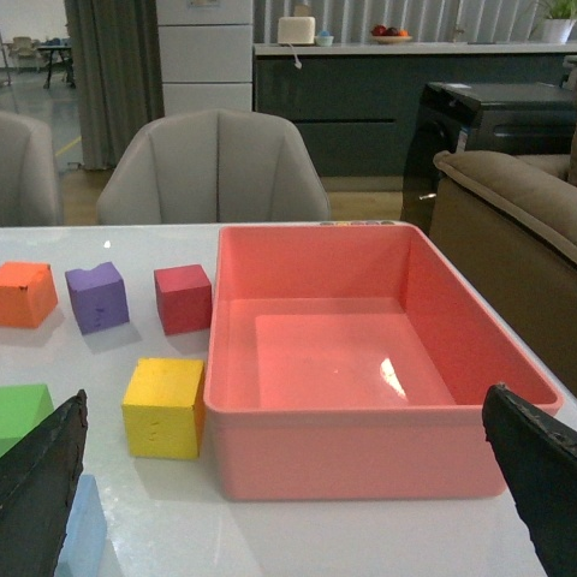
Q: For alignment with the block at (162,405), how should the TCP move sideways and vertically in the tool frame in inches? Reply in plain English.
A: Move the gripper 2.3 inches left and 7.8 inches down.
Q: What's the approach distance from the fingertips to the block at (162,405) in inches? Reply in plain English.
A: Around 8.2 inches to go.
